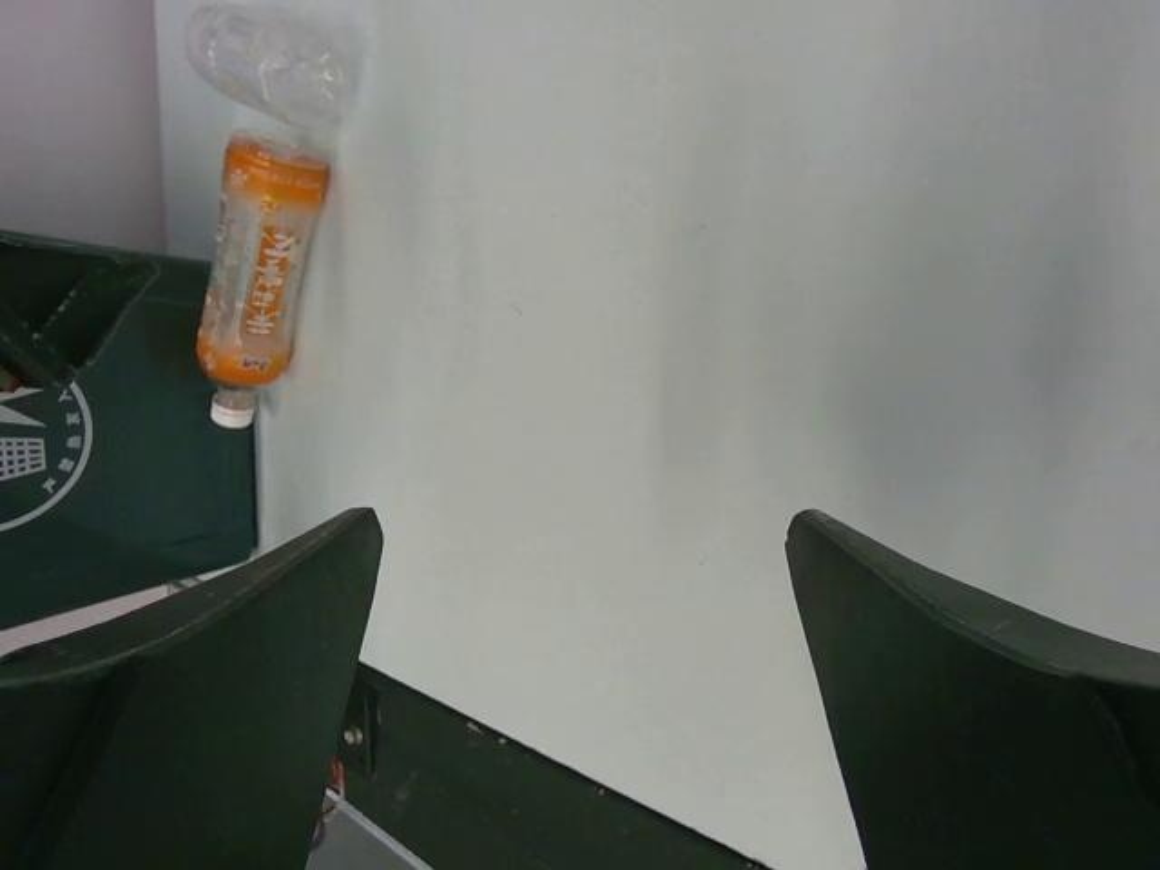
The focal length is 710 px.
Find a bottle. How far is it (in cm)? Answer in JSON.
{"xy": [276, 180], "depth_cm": 46.4}
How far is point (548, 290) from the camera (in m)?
0.37
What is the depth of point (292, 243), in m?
0.49
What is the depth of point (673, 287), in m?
0.32
